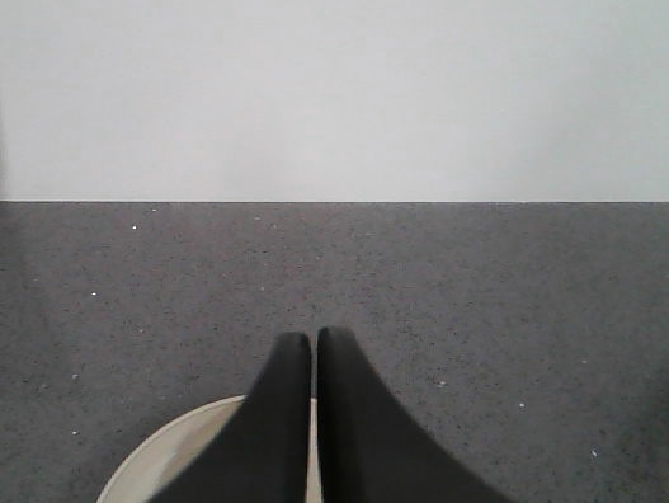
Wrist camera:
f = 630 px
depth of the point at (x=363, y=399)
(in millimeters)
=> 90
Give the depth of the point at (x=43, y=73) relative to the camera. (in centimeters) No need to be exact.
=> 59
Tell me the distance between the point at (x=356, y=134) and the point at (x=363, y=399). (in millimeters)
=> 589
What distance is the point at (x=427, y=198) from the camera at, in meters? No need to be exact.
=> 0.71
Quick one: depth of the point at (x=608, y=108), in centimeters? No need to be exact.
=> 67
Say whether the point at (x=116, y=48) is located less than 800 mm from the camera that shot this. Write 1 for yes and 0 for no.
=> 1
